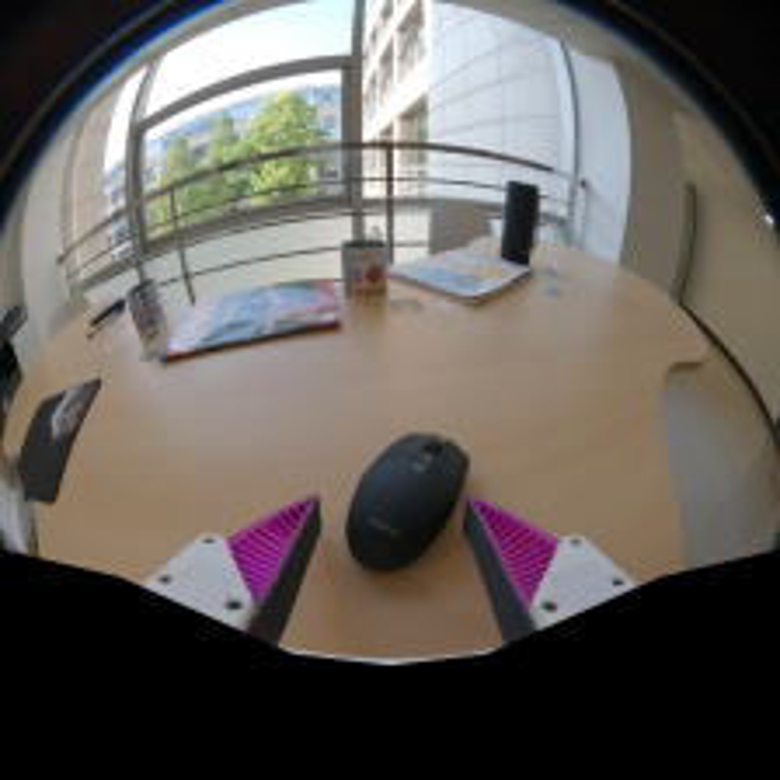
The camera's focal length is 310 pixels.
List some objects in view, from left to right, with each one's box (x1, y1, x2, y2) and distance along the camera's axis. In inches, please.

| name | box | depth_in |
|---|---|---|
| printed can | [125, 279, 164, 338] | 16.1 |
| magazine | [160, 279, 341, 362] | 17.5 |
| printed can | [341, 240, 387, 296] | 17.0 |
| black computer mouse | [345, 432, 470, 571] | 6.9 |
| open booklet | [387, 247, 533, 303] | 21.3 |
| white chair | [428, 202, 491, 254] | 50.2 |
| black cylindrical speaker | [501, 181, 540, 265] | 21.9 |

